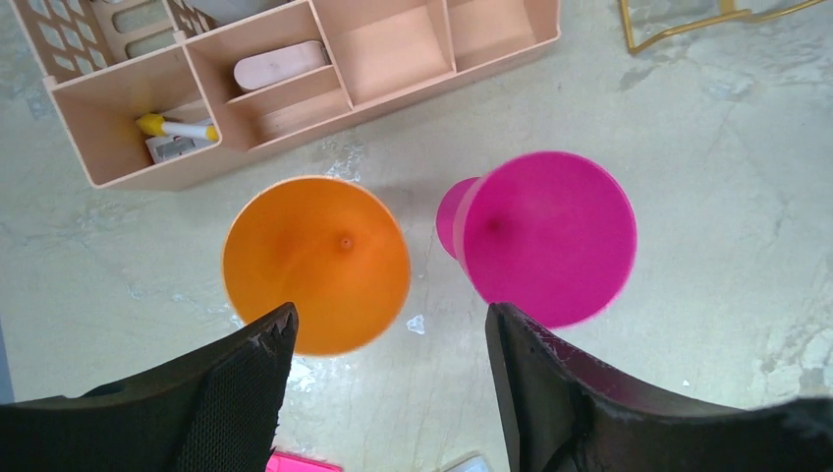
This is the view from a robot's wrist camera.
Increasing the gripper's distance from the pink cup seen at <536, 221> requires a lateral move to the left.
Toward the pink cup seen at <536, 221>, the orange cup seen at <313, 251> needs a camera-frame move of 14.2 centimetres to the right, 1.9 centimetres up and 1.9 centimetres back.
